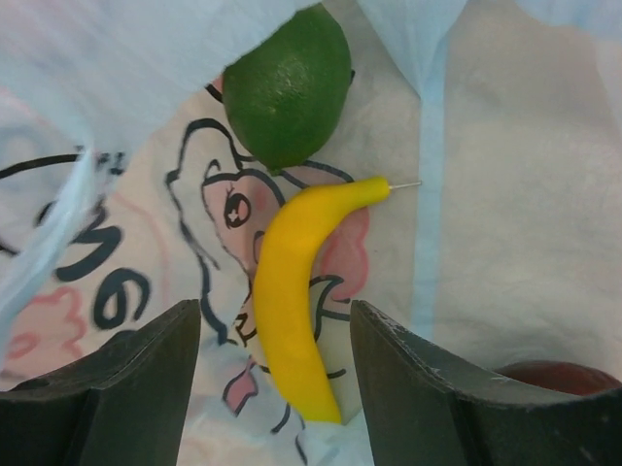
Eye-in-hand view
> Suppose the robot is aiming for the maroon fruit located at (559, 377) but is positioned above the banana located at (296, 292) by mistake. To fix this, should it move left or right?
Right.
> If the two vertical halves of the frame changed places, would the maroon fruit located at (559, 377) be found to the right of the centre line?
No.
